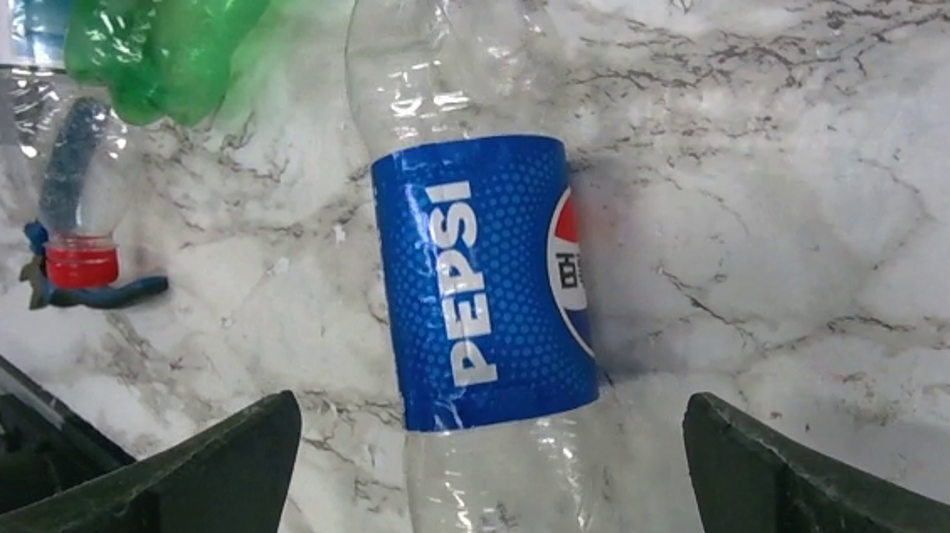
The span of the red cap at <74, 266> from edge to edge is 2.2 centimeters.
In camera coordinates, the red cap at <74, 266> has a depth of 33.1 centimeters.
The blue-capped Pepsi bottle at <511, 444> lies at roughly 17.9 centimeters from the camera.
